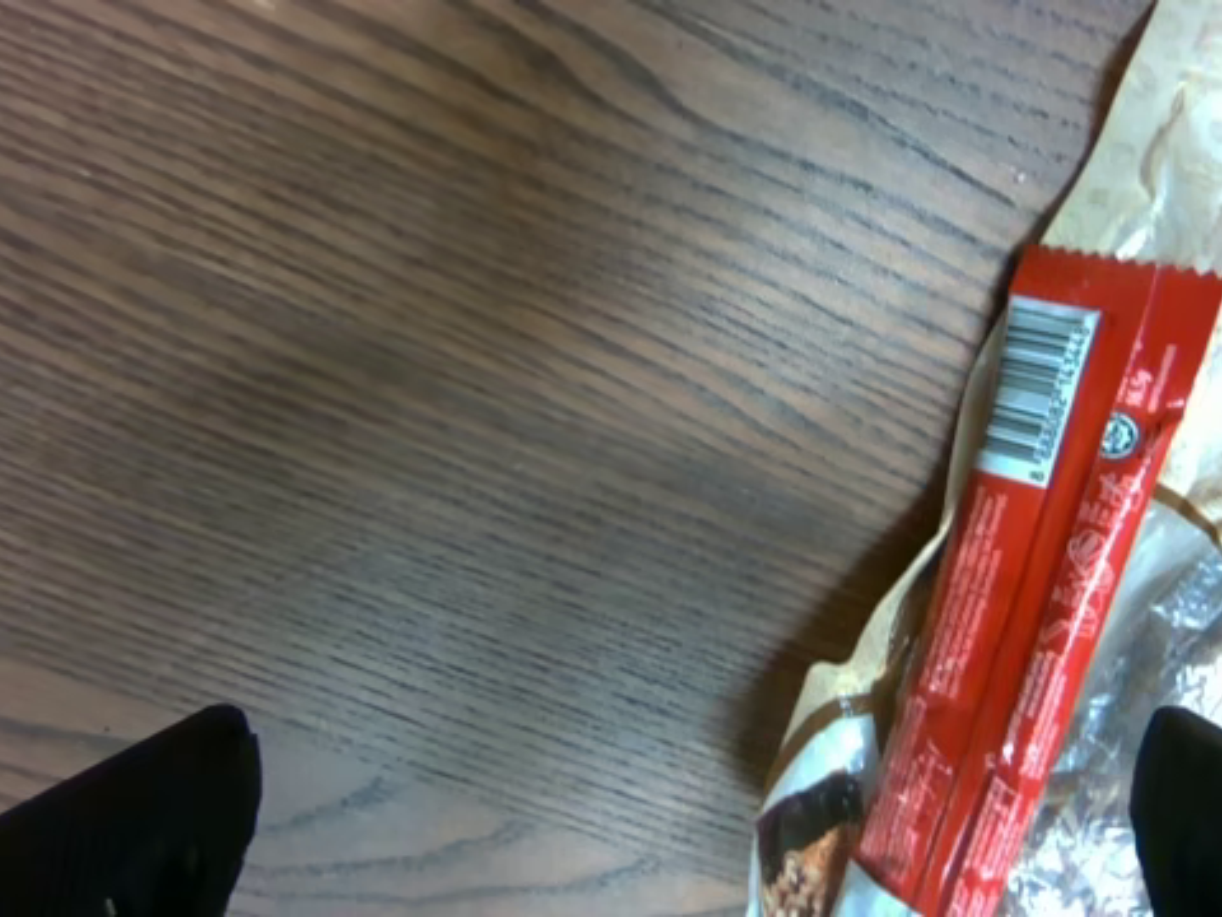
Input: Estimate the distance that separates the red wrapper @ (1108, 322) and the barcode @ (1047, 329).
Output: I'd say 10 mm.
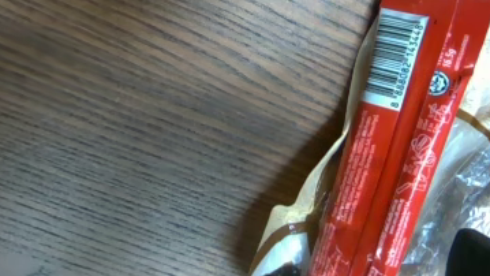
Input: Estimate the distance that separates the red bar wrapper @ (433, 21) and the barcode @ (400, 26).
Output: I'd say 10 mm.
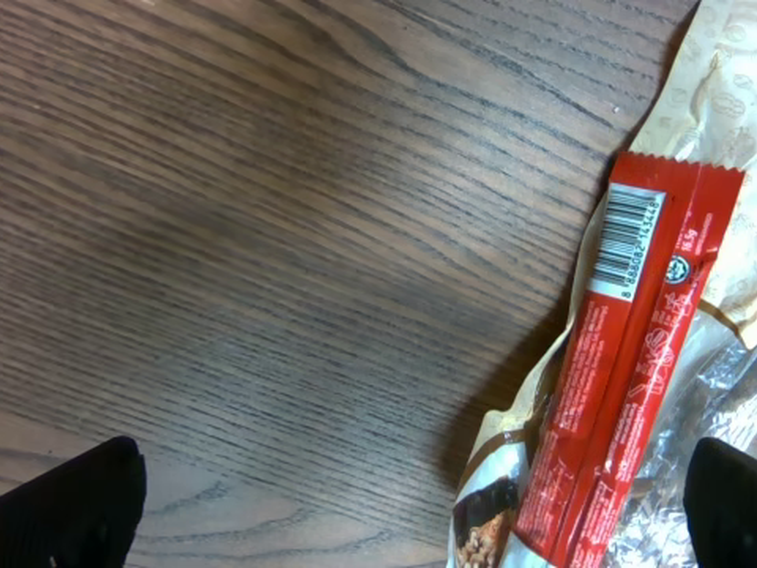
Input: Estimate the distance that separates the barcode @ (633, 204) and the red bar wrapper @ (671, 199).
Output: I'd say 10 mm.
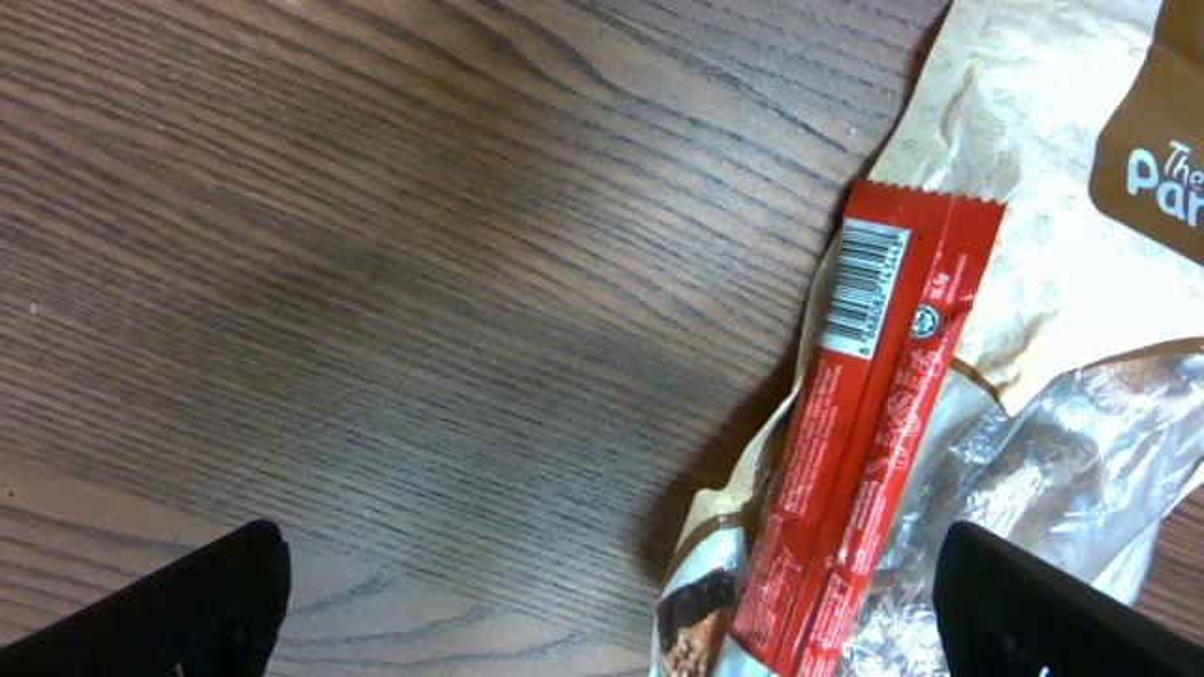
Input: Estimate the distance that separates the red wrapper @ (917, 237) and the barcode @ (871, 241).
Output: I'd say 10 mm.
